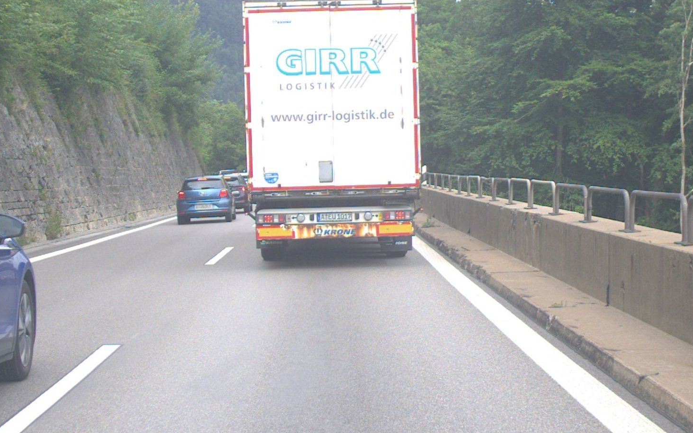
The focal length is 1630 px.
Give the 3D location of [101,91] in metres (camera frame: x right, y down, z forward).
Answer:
(-8.11, -4.12, 53.86)

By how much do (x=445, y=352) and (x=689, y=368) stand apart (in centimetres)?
277

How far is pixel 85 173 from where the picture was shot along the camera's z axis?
44897 mm

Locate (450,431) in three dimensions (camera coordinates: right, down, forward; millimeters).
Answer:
(606, 1242, 9509)

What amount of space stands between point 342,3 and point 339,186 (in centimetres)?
259

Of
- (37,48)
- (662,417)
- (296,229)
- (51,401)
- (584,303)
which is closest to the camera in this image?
(662,417)

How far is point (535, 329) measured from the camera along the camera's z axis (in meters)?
15.0

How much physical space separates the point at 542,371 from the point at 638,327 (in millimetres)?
2086

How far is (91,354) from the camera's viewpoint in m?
13.4

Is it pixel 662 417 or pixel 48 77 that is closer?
pixel 662 417

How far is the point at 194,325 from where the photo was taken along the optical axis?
624 inches

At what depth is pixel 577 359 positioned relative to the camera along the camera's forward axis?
41.9 ft

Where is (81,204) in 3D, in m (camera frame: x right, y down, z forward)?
(-6.89, -0.30, 42.42)

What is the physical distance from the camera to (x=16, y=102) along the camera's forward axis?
38.0 m

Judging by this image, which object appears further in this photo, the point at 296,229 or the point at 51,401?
the point at 296,229

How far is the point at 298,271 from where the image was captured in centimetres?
2363

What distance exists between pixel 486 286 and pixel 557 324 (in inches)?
203

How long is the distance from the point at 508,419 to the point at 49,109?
3369 centimetres

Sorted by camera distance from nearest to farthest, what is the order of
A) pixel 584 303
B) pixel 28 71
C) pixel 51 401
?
pixel 51 401 < pixel 584 303 < pixel 28 71

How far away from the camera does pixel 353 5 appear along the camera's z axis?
23.1m

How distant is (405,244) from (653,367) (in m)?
14.5

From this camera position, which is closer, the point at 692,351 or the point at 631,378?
the point at 631,378

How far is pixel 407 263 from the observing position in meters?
24.9
